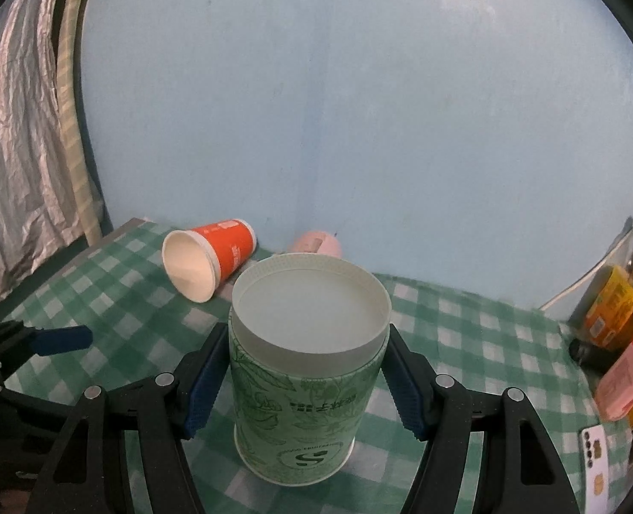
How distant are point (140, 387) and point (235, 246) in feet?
0.831

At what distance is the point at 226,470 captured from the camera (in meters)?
0.144

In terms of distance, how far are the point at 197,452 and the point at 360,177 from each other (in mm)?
339

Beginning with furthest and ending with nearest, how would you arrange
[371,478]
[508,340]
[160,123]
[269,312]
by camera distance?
[160,123] > [508,340] > [371,478] > [269,312]

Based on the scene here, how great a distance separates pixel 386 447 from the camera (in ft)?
0.573

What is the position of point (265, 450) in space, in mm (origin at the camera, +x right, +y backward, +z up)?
(-23, -101, -93)

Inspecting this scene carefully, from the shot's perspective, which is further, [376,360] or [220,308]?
[220,308]

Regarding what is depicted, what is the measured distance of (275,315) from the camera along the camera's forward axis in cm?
8.9

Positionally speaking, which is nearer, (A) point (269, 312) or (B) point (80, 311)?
(A) point (269, 312)

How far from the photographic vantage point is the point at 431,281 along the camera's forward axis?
36.6 centimetres

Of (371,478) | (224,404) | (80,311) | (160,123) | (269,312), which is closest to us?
(269,312)

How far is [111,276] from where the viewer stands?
0.299 meters

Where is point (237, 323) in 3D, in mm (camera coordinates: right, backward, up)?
(-27, -86, -23)

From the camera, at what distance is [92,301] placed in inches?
10.01

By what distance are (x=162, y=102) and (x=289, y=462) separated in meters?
0.479

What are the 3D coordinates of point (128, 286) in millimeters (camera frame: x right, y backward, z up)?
(-254, -292, -39)

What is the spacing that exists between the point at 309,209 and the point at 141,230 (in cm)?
31.8

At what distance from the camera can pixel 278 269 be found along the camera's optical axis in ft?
0.366

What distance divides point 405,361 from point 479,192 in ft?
0.947

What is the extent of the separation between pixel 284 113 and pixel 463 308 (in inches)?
14.20

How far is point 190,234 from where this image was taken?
0.260 metres

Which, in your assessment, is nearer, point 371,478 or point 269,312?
point 269,312

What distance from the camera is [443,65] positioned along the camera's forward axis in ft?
0.709
